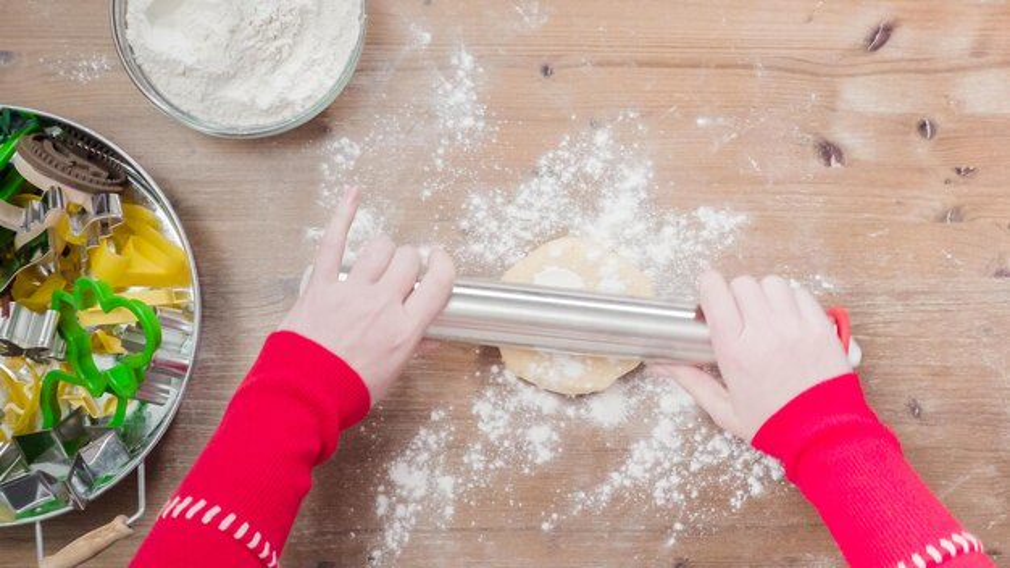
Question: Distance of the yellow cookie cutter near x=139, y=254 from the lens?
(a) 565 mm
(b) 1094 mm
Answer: b

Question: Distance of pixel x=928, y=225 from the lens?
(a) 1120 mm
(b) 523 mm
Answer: a

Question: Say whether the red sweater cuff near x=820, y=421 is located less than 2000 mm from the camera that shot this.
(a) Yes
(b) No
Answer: a

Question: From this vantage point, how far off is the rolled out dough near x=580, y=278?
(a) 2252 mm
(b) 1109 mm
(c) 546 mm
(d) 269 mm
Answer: b

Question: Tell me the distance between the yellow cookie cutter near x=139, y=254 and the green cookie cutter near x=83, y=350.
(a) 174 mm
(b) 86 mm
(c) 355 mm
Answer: b

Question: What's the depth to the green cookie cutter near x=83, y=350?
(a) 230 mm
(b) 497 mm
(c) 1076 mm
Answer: c

